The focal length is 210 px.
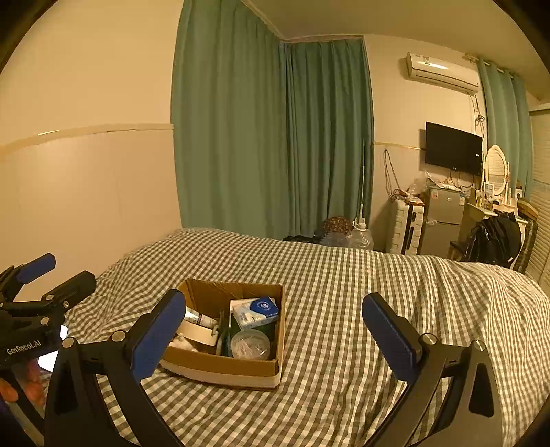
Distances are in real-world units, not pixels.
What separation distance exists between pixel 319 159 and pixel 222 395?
222.6cm

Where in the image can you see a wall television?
[453,148]

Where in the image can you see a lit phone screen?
(55, 354)

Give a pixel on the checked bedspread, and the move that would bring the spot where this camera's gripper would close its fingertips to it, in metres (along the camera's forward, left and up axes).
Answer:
(344, 275), offset (0.416, -0.187, -0.085)

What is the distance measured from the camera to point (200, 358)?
243 millimetres

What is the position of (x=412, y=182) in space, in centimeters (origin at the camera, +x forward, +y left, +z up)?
(174.9, -137.0, 47.8)

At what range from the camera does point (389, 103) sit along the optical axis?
5.300 ft

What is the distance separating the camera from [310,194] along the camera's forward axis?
228.7 centimetres

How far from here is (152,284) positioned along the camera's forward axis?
0.51 m

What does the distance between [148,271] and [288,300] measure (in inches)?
16.12

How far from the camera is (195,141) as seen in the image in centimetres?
96.7

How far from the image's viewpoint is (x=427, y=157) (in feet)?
5.18

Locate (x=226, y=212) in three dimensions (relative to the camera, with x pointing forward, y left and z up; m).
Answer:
(1.275, 0.298, 0.113)

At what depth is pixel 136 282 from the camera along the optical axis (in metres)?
0.48

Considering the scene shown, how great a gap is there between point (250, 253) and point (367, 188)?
1759 mm

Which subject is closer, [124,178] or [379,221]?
[124,178]

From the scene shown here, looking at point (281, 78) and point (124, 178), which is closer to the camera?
point (124, 178)

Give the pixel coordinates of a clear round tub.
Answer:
[250, 344]

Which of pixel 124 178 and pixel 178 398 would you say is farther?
pixel 124 178

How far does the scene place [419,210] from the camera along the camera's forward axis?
1460 millimetres

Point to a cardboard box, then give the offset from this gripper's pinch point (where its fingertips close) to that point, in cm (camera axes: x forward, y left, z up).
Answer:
[220,371], offset (12.3, 8.0, -16.8)

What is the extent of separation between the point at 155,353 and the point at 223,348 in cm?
30.7

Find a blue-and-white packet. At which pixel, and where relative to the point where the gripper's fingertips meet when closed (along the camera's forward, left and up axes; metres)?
(256, 311), offset (0.204, 0.031, -0.097)
